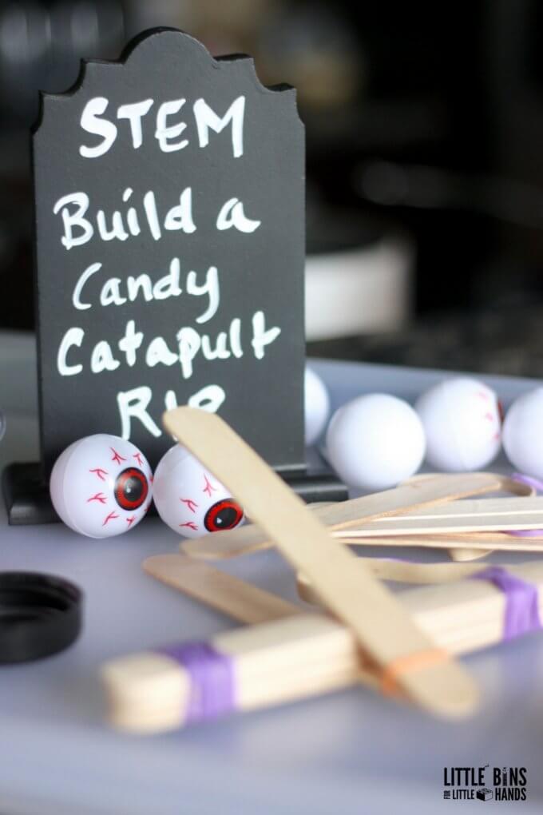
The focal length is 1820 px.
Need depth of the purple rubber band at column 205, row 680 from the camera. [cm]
roughly 57.4 cm
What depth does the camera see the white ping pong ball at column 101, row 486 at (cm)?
roughly 71.1 cm
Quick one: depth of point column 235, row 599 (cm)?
roughly 65.4 cm
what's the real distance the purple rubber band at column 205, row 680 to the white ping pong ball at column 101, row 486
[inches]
roughly 6.1 in
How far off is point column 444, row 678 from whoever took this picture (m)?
roughly 0.568 m
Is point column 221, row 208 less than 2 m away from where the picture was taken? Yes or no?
yes
